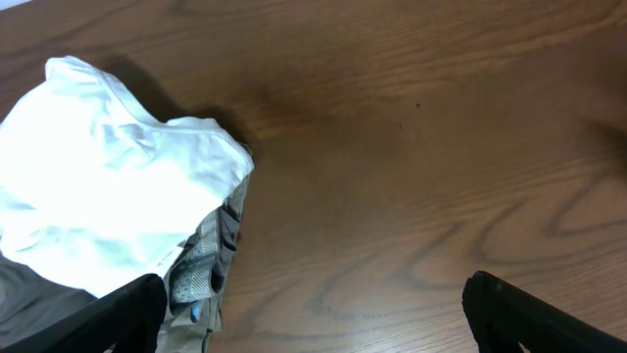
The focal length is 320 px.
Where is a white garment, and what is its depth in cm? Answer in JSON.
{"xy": [116, 177], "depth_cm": 31.1}
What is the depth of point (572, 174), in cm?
40.0
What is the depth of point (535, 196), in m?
0.397
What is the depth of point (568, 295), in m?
0.373
